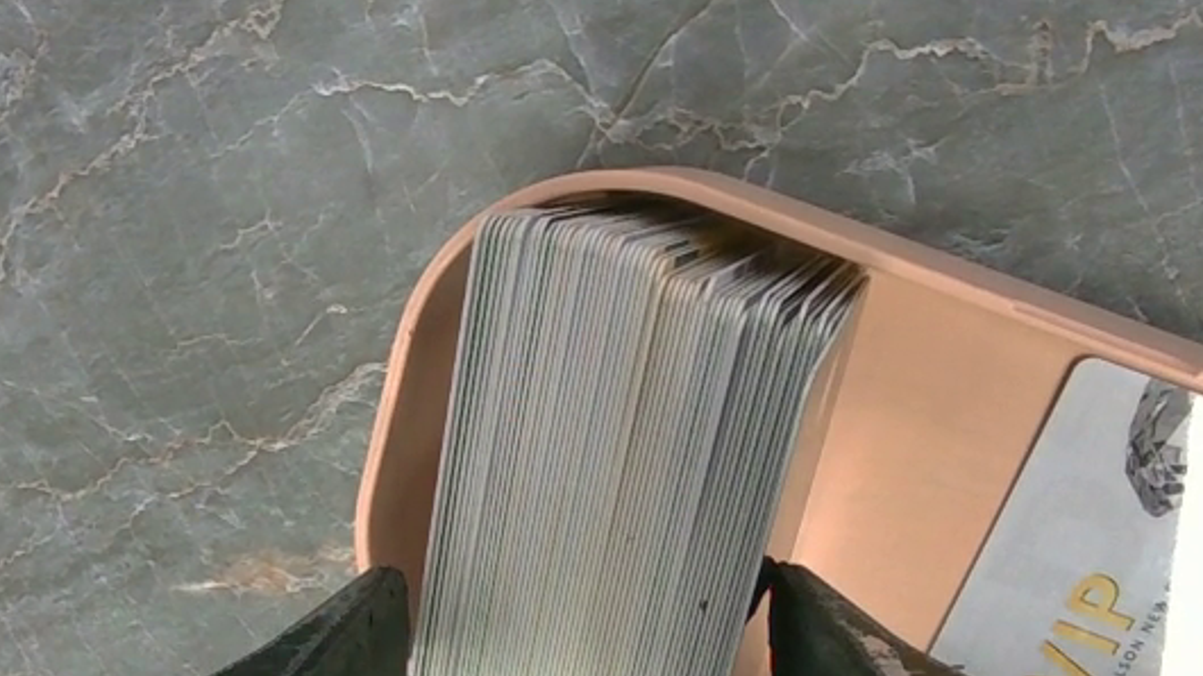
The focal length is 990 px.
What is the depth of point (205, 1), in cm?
18.7
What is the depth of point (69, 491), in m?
0.234
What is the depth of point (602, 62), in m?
0.174
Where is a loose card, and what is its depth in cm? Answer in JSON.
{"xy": [1163, 572], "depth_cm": 17.2}
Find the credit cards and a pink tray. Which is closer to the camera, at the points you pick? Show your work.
Credit cards: pixel (618, 482), depth ≈ 13.3 cm
Pink tray: pixel (913, 345), depth ≈ 17.3 cm
Compare the depths: 13.3 < 17.3
Closer: credit cards
